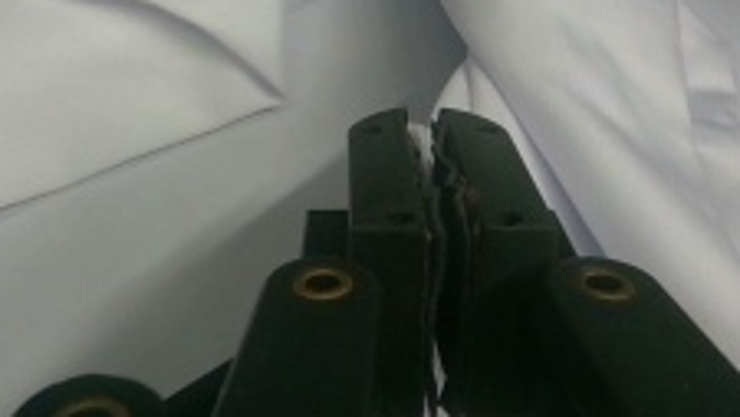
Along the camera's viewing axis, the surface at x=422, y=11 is 0.182 meters out.
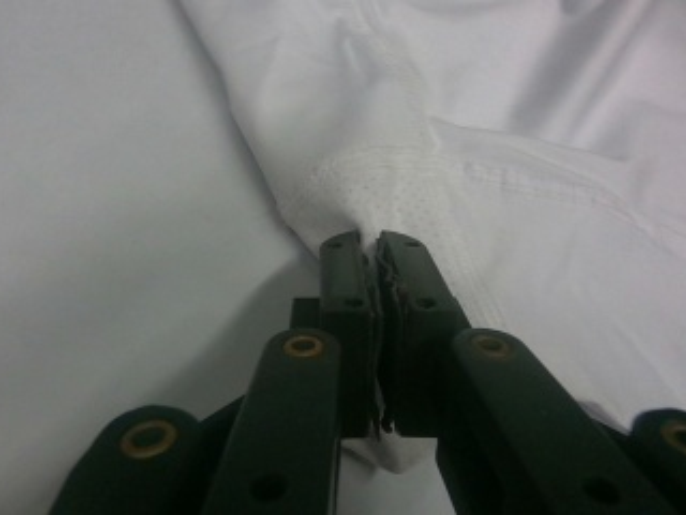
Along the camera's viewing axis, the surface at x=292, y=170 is 0.105 meters out.
